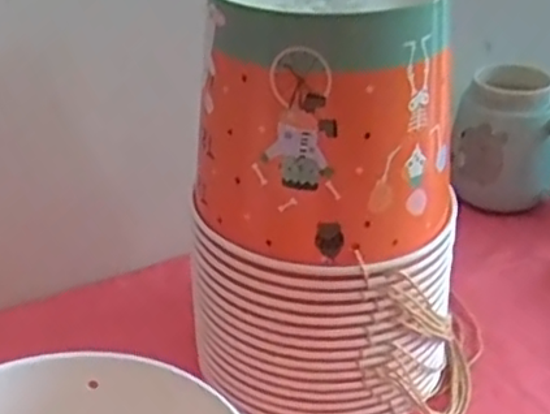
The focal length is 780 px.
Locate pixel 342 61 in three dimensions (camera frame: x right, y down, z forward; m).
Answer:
(0.033, -0.072, 0.385)

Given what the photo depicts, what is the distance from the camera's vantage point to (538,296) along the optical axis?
0.61 meters

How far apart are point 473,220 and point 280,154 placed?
331mm

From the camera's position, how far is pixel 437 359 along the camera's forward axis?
52.9 cm

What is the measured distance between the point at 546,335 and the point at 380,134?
256 mm

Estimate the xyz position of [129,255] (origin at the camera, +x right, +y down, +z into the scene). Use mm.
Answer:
(-114, 38, 606)

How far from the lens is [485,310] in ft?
1.89

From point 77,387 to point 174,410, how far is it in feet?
0.17

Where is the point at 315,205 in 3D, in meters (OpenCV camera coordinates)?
(0.021, -0.001, 0.402)

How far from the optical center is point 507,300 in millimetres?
594

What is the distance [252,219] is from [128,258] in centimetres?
21.3

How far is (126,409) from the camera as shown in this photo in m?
0.36

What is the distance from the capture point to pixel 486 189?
69.4 cm

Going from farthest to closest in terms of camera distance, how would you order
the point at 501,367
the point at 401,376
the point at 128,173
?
1. the point at 128,173
2. the point at 501,367
3. the point at 401,376

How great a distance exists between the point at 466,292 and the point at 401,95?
0.25 m

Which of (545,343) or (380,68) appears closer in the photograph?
(380,68)

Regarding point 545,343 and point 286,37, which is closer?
point 286,37

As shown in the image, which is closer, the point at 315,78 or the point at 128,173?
the point at 315,78

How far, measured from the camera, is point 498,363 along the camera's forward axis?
53.5cm

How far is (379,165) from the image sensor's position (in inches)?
15.61

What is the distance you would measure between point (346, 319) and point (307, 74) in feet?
0.46

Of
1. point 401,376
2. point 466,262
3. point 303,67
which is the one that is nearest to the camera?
point 303,67

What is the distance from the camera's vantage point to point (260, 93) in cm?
38.8
